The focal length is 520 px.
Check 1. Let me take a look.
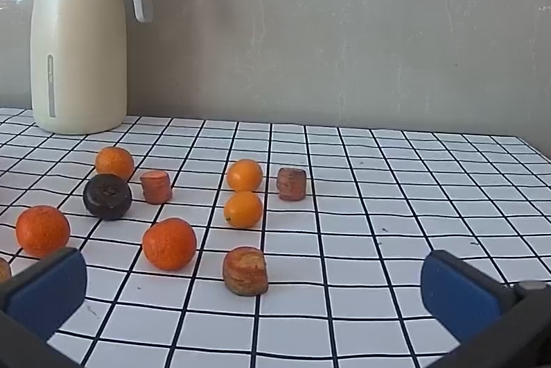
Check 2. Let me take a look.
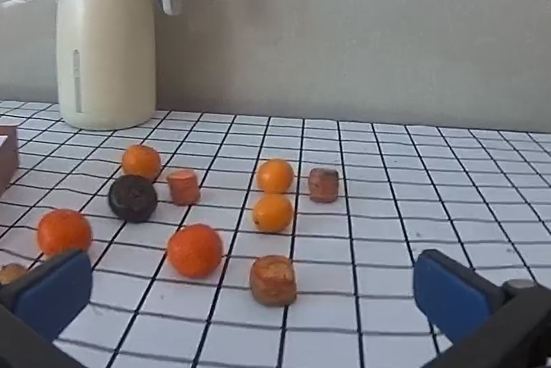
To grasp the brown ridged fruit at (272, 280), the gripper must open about thirty millimetres.
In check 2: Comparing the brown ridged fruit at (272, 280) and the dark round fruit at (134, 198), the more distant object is the dark round fruit.
